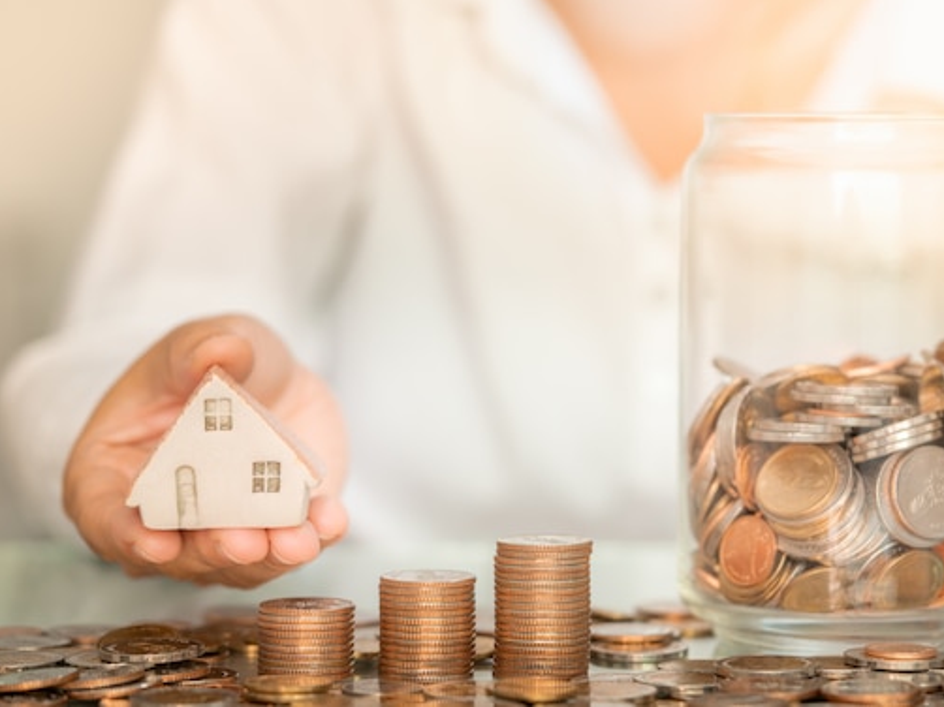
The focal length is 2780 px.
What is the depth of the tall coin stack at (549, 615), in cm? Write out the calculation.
Endpoints: (542, 536), (542, 675)
Actual span ≈ 2.8 cm
Span in pixels = 675 - 536 = 139 px
Distance = focal length × actual span / span in pixels = 2780 × 2.8 / 139 = 56.0 cm
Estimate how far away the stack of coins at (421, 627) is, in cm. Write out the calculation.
Endpoints: (426, 570), (426, 682)
Actual span ≈ 2.3 cm
Span in pixels = 682 - 570 = 112 px
Distance = focal length × actual span / span in pixels = 2780 × 2.3 / 112 = 57.1 cm
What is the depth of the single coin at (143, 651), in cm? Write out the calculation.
Endpoints: (99, 653), (200, 650)
Actual span ≈ 2.1 cm
Span in pixels = √((200 - 99)² + (653 - 650)²) = 101 px
Distance = focal length × actual span / span in pixels = 2780 × 2.1 / 101 = 57.8 cm
